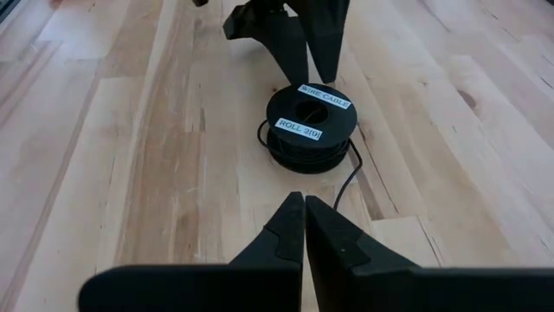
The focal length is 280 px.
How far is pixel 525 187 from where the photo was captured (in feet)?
0.699

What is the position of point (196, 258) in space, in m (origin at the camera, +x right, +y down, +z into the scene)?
(-0.052, 0.064, 0.178)

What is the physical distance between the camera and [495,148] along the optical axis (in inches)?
9.26

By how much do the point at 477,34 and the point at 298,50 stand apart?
24.9 cm

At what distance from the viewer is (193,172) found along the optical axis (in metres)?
0.215

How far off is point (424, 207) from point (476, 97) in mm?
148

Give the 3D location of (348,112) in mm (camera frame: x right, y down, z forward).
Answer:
(52, -33, 206)

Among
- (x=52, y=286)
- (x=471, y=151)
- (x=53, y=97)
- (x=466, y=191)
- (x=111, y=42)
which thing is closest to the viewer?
(x=52, y=286)

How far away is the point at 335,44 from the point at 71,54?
28.3 cm

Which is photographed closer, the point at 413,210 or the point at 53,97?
the point at 413,210

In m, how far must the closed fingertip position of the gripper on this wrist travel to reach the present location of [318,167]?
0.104

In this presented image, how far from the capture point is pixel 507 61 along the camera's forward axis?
1.013ft

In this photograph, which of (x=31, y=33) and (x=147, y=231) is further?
(x=31, y=33)

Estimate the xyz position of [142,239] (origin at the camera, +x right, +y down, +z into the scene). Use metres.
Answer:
(-0.090, 0.054, 0.184)

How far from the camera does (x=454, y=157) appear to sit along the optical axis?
229 mm

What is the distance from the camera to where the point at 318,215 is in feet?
0.279

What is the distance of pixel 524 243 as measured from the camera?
18.8 centimetres

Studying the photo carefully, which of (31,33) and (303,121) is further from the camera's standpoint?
(31,33)

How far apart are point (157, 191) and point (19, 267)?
8.9 centimetres

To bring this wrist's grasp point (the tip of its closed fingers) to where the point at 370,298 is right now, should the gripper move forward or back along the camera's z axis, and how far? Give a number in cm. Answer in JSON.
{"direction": "back", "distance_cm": 5.9}

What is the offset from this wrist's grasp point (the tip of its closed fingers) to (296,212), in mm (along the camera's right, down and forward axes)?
(-5, -2, -24)

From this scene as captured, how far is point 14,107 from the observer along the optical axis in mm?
252

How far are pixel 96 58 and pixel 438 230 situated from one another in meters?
0.358

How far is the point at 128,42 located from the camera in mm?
315

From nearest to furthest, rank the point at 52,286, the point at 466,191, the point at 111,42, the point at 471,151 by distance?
the point at 52,286
the point at 466,191
the point at 471,151
the point at 111,42

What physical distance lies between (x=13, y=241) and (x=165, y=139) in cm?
11.8

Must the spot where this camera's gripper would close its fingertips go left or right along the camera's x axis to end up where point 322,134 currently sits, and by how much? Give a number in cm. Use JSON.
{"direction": "right", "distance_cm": 2.0}
